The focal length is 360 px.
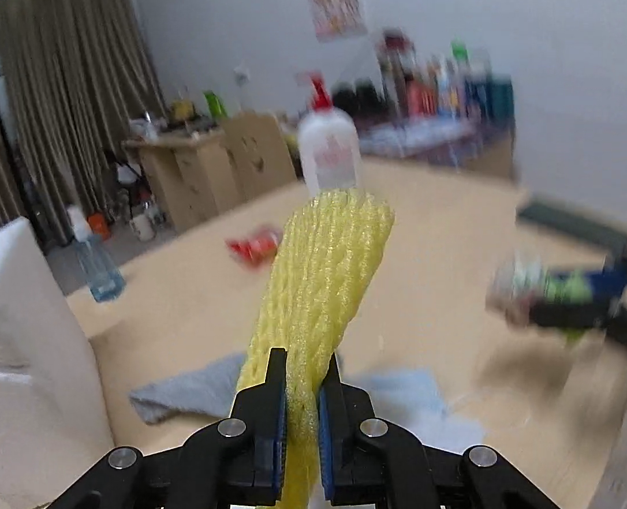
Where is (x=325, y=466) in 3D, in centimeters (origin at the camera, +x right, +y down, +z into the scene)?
(0.3, 5.0, 7.3)

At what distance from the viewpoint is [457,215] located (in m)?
0.446

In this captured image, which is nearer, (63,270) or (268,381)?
(268,381)

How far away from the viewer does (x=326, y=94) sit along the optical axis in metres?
0.426

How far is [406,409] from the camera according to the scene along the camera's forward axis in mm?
207

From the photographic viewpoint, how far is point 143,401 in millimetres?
226

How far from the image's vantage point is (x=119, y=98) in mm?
2898

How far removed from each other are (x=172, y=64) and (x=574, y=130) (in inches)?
119.22

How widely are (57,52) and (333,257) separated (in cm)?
379.0

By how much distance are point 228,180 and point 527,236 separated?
5.054 ft

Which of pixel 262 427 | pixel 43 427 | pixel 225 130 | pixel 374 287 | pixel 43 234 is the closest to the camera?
pixel 262 427

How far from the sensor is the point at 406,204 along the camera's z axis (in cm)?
49.8

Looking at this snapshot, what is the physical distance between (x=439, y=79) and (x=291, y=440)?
1224mm

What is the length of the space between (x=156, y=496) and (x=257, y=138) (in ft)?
3.572

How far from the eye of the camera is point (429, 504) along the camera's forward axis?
52mm

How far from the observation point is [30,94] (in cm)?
225.3

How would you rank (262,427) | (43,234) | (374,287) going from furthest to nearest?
(43,234), (374,287), (262,427)

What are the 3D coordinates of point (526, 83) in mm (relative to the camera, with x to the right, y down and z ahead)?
(674, -543, 881)

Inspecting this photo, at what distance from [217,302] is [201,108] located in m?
2.659

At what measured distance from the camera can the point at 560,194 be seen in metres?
0.955

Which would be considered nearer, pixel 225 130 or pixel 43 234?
pixel 225 130

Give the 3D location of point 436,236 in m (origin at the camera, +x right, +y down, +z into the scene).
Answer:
(0.146, -0.021, 0.405)

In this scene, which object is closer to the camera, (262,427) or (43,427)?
(262,427)
